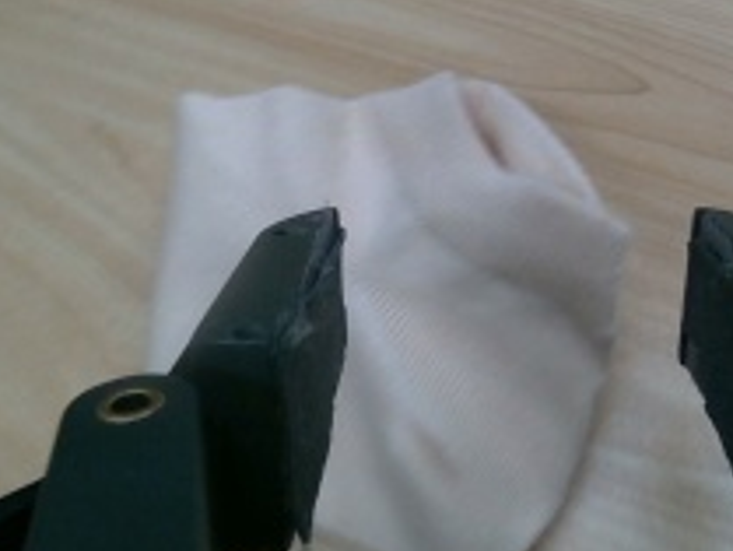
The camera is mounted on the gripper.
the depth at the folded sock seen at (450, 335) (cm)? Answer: 13cm.
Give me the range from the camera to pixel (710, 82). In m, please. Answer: 0.16m.
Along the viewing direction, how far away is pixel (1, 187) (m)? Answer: 0.20m.
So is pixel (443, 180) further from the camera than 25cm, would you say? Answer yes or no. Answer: No.
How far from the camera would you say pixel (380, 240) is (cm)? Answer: 13cm.
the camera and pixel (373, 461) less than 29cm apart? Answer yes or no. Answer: Yes.
